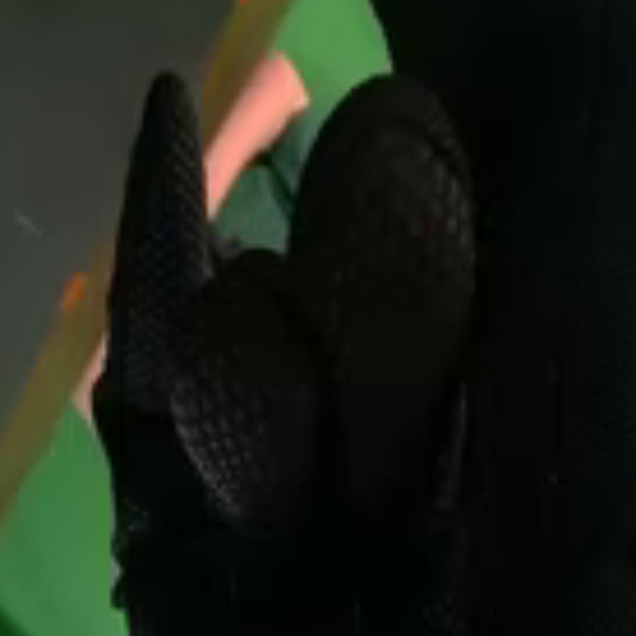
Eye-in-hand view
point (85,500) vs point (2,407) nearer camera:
Point (2,407).
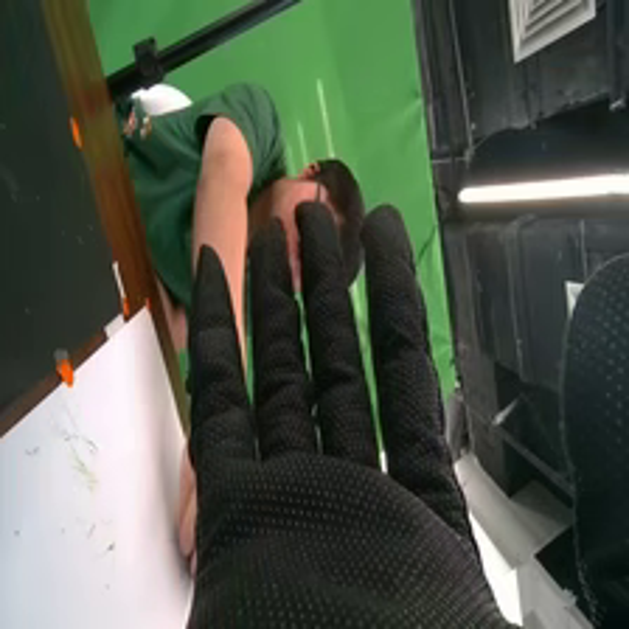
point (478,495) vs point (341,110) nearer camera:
Point (341,110).
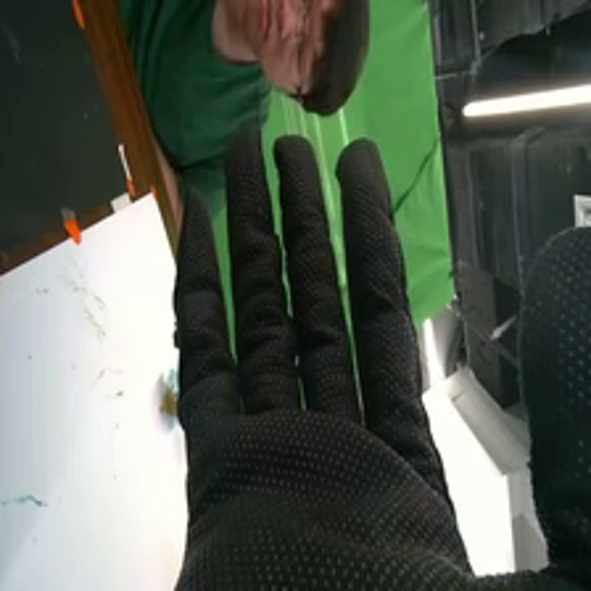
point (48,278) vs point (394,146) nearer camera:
Point (48,278).
